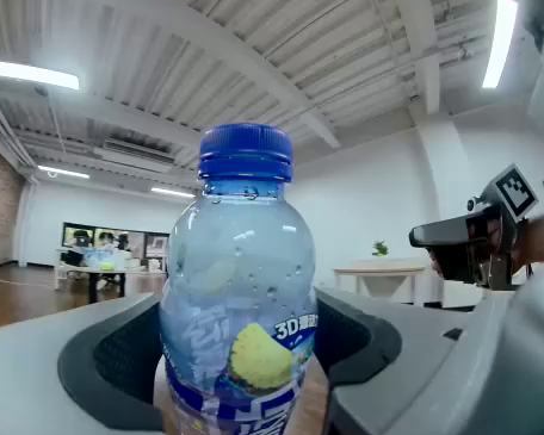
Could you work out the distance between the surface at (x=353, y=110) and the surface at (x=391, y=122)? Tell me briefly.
About 0.65 m apart.
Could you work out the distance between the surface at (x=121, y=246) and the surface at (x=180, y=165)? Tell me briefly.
About 2.41 m apart.
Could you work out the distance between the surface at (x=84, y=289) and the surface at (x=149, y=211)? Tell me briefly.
About 2.50 m apart.
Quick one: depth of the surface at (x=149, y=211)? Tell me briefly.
That's 4.09 m.
